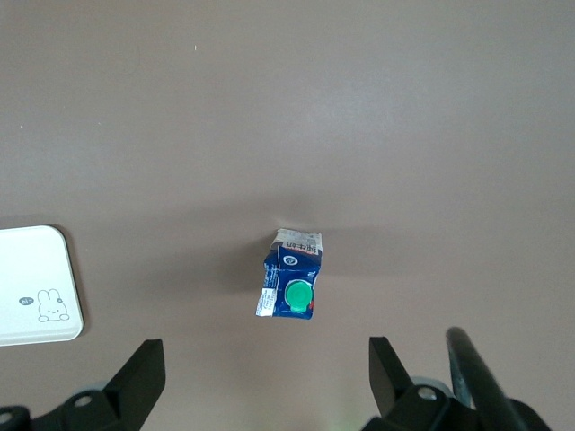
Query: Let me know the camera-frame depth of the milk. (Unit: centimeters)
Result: 40.6 cm
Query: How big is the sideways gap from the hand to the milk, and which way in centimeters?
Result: right: 1.6 cm
